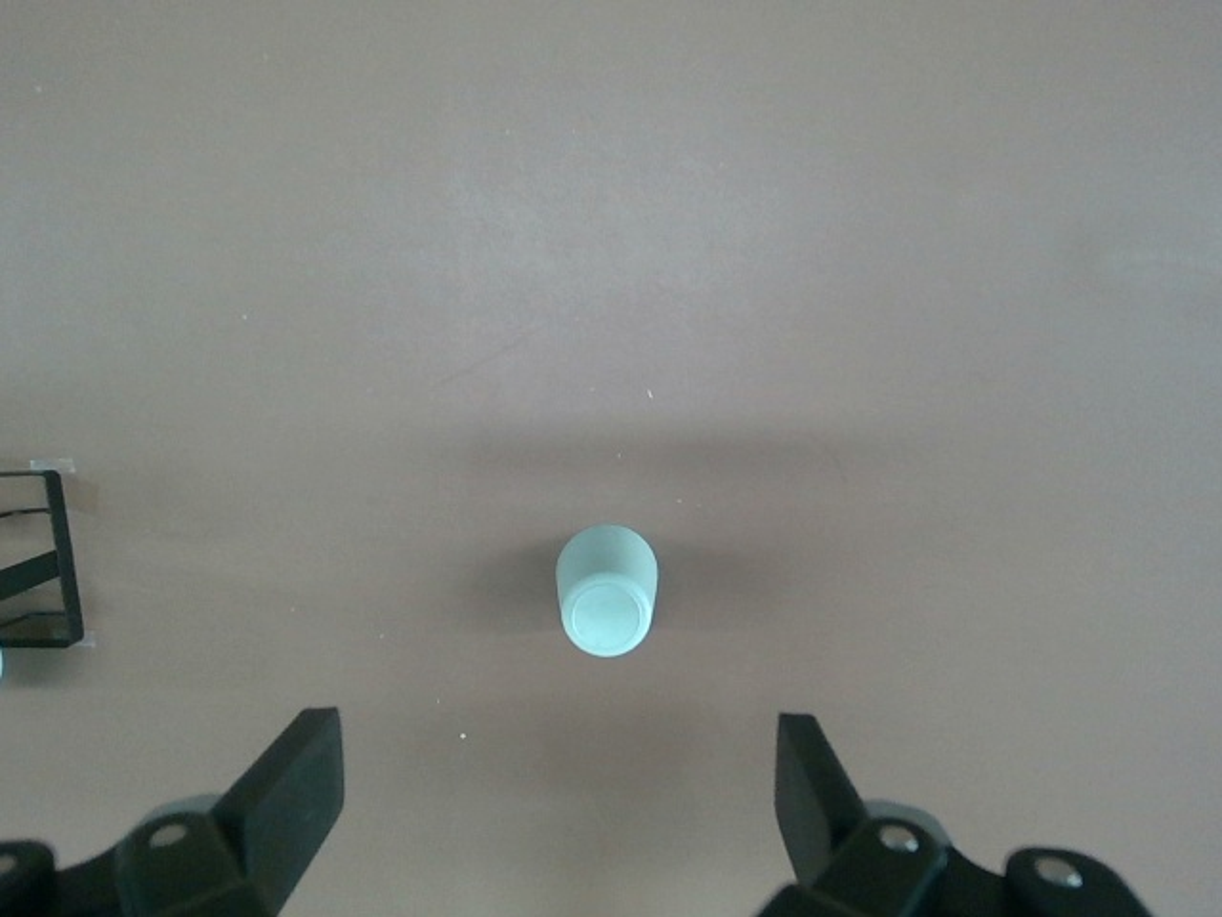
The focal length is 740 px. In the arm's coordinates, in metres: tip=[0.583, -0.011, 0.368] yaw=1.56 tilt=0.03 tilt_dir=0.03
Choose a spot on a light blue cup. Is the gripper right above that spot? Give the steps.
Light blue cup: pixel (608, 564)
Going straight down, the gripper lands at: (594, 468)
Gap right in the image ≈ 0.009 m
Gap up in the image ≈ -0.052 m
Image right, in the arm's axes = (cos(yaw), sin(yaw)) = (cos(1.56), sin(1.56)) = (0.011, 1.000)
Image up, in the arm's axes = (-sin(yaw), cos(yaw)) = (-1.000, 0.011)
Move = gap right · image right + gap up · image up = 0.009 · (0.011, 1.000) + (-0.052) · (-1.000, 0.011) = (0.052, 0.008) m
New position = tip + move = (0.583, -0.011) + (0.052, 0.008) = (0.635, -0.003) m
Length of the move = √(0.052² + 0.008²) = 0.053 m
Lined up (within 0.02 m)? 0.053 ≥ 0.02, so no
